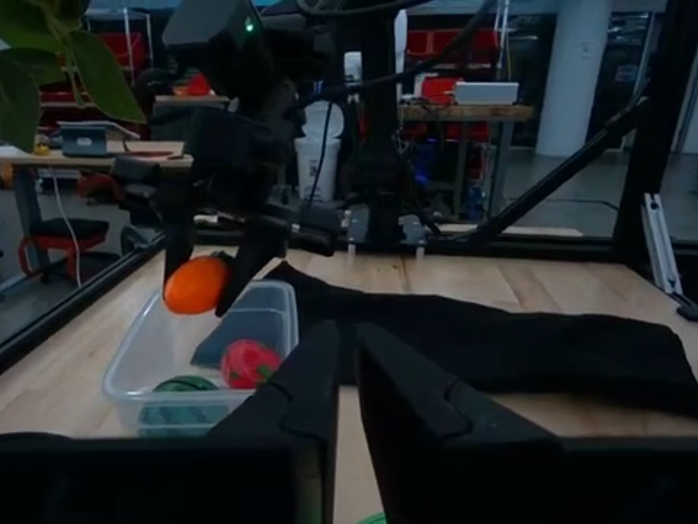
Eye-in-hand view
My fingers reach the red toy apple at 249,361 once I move 2.3 inches to the left, 6.1 inches down and 9.8 inches forward.
